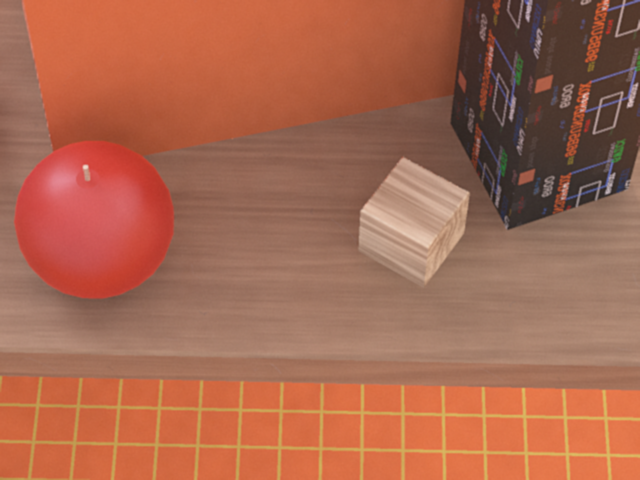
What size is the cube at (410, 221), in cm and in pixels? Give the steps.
Physical size ≈ 5.5 cm
Edge pixels: (386, 266), (437, 176)
Size in the image = √((437 − 386)² + (266 − 176)²) = 103 px
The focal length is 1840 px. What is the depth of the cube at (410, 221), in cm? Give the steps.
Distance = focal length × physical size / size in the image = 1840 × 5.5 / 103 = 98.3 cm
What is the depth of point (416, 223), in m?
0.93
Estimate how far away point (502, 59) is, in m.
0.90
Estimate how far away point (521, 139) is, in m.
0.91
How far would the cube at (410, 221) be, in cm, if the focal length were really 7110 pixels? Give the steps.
Distance = focal length × physical size / size in the image = 7110 × 5.5 / 103 = 379.7 cm
